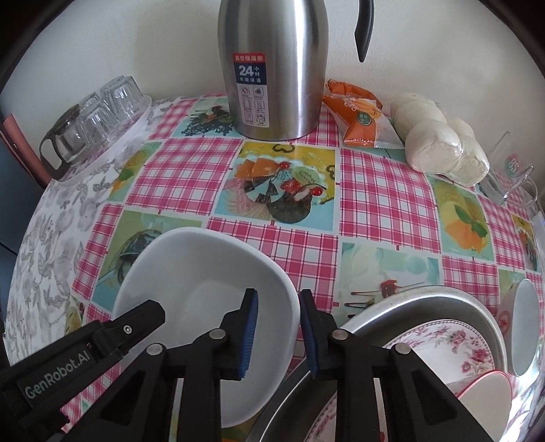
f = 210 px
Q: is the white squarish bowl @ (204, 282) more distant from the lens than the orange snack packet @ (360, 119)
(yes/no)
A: no
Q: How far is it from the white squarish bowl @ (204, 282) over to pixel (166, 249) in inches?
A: 2.0
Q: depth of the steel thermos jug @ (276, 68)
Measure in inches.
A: 6.2
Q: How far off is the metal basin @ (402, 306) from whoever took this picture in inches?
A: 4.2
